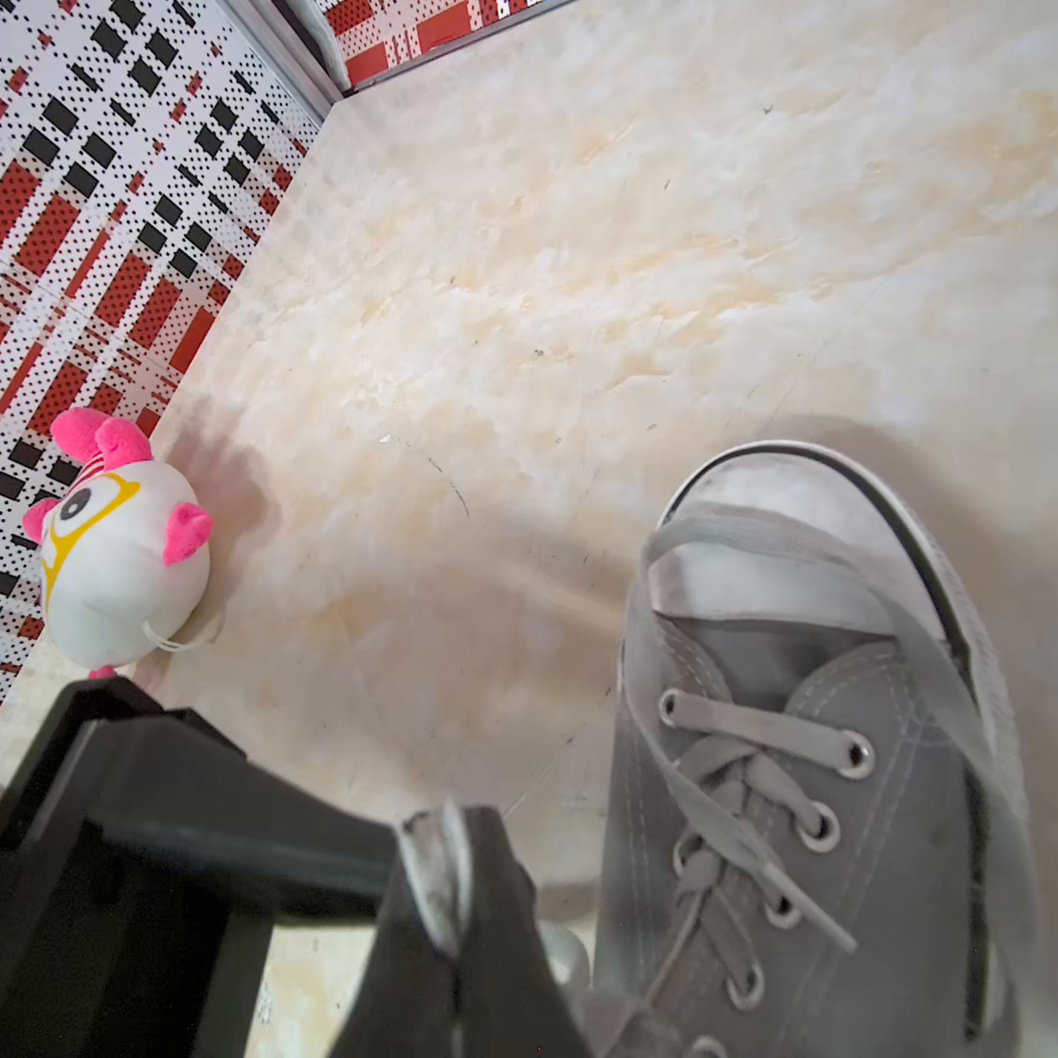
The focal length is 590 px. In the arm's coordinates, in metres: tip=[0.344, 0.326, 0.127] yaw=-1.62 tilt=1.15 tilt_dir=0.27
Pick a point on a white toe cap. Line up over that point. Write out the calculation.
White toe cap: at (782, 502)
Where the gripper would land: (625, 889)
Error right in the picture ≈ 0.059 m
Error up in the picture ≈ 0.080 m
Picture right, in the arm's axes = (cos(yaw), sin(yaw)) = (cos(-1.62), sin(-1.62)) = (-0.049, -0.999)
Picture up, in the arm's axes = (-sin(yaw), cos(yaw)) = (0.999, -0.049)
Move = error right * picture right + error up * picture up = 0.059 * (-0.049, -0.999) + 0.080 * (0.999, -0.049) = (0.077, -0.063) m
Goal = tip + move = (0.344, 0.326) + (0.077, -0.063) = (0.421, 0.263) m
Distance to move = sqrt(0.077^2 + (-0.063)^2) = 0.099 m
Already lined up (within 0.02 m)? 0.099 >= 0.02, so no
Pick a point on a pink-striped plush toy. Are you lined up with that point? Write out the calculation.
Pink-striped plush toy: at (118, 567)
Where the gripper would land: (625, 889)
Error right in the picture ≈ -0.262 m
Error up in the picture ≈ 0.151 m
Picture right, in the arm's axes = (cos(yaw), sin(yaw)) = (cos(-1.62), sin(-1.62)) = (-0.049, -0.999)
Picture up, in the arm's axes = (-sin(yaw), cos(yaw)) = (0.999, -0.049)
Move = error right * picture right + error up * picture up = -0.262 * (-0.049, -0.999) + 0.151 * (0.999, -0.049) = (0.164, 0.254) m
Goal = tip + move = (0.344, 0.326) + (0.164, 0.254) = (0.508, 0.580) m
Distance to move = sqrt(0.164^2 + 0.254^2) = 0.302 m
Lined up (within 0.02 m)? 0.302 >= 0.02, so no
